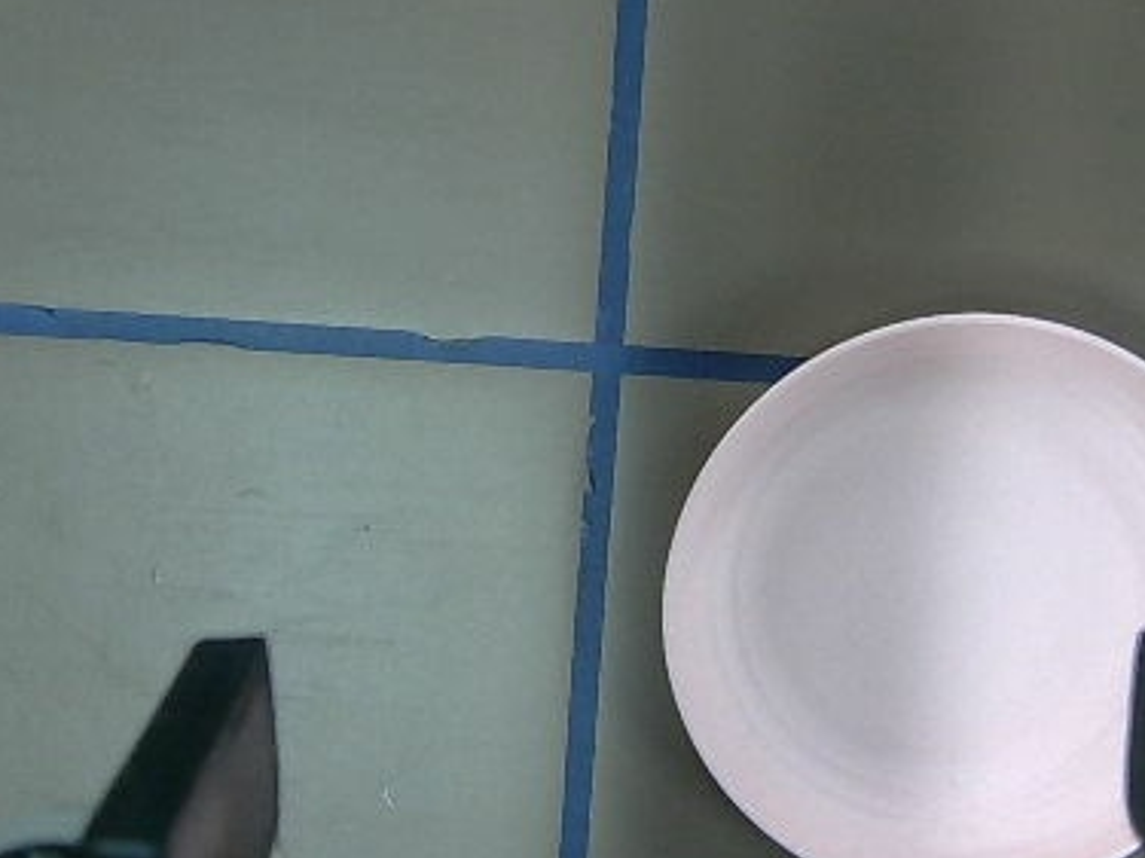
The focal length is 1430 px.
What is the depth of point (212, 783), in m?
0.122
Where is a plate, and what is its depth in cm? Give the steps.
Position in the image: (932, 535)
Edges: (782, 845), (1135, 358)
Size in pixels = sqrt((1135 - 782)**2 + (845 - 358)**2) = 601 px
True size ~ 19.8 cm
Distance from the camera = focal length * true size / size in pixels = 1430 * 19.8 / 601 = 47.1 cm
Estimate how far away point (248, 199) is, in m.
0.476
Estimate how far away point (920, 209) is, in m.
0.473
